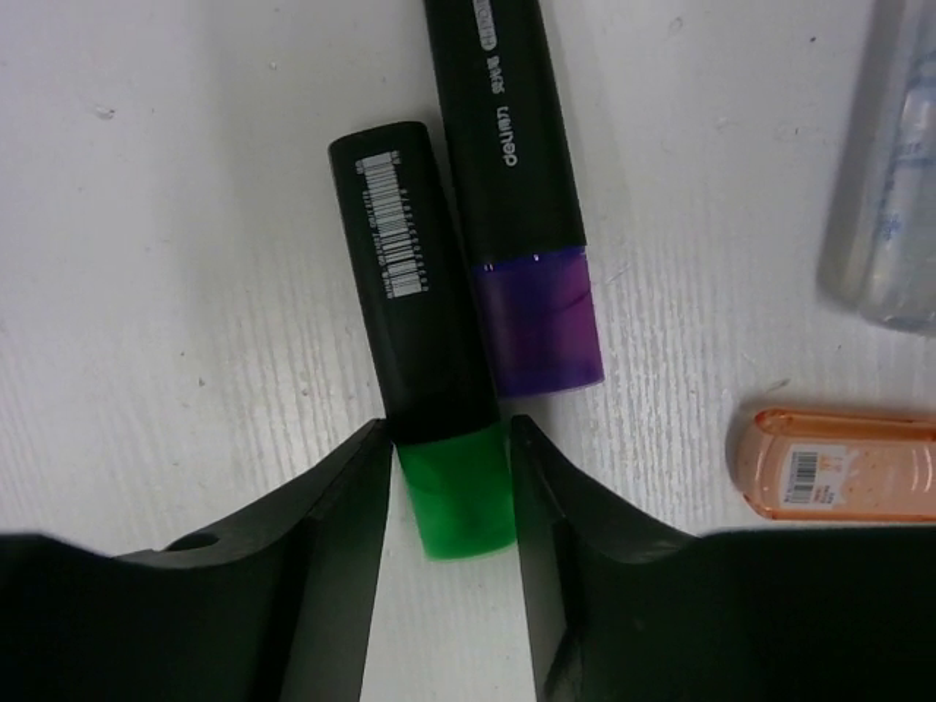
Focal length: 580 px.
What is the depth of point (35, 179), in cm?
14.8
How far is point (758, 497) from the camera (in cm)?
13.9
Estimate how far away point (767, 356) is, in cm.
14.3
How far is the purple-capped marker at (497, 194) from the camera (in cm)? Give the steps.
Physical size ≈ 2.7 cm
Edges: (456, 202), (574, 180)
Apparent size = √((574 − 456)² + (202 − 180)²) = 120 px
Depth = focal length × physical size ÷ apparent size = 580 × 2.7 ÷ 120 = 13.1 cm
